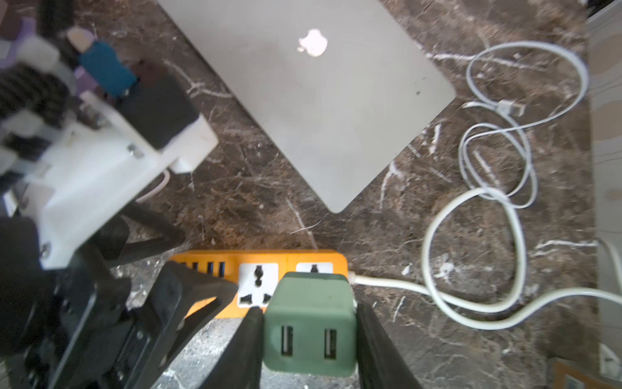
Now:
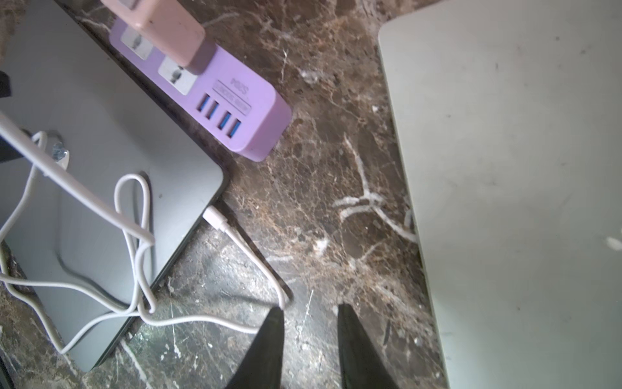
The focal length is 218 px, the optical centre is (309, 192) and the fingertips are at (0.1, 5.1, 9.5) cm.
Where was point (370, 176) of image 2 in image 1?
[191, 74]
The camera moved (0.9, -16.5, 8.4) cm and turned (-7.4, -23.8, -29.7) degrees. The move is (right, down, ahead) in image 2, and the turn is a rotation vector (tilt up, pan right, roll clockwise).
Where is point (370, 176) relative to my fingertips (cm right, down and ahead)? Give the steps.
Same point in image 1: (191, 74)
Lens distortion: small
Without the rotation = (191, 74) rotated by (7.4, 23.8, 29.7) degrees = (362, 24)
Disparity in y = 24 - 176 = -152 px
Pixels from centre = 24 - 192 = -168 px
Depth = (focal length · move down - pixels from centre · move ahead) / disparity = (218 · (-16.5) - (-168) · 8.4) / (-152) = (-3597 - (-1411.2)) / (-152) = -2185.8 / (-152) = 14.4 cm
Right of the camera = (x - centre x) · depth / focal length = (370 - 309) · 14.4 / 218 = 4.0 cm
Down from the camera = (y - centre y) · depth / focal length = (176 - 192) · 14.4 / 218 = -1.1 cm
From the fingertips = (right, down, depth) - fingertips = (4.0, -1.1, 14.4) - (0.1, 5.1, 9.5) = (3.9, -6.2, 4.9) cm
Is that point where the fingertips would close? no
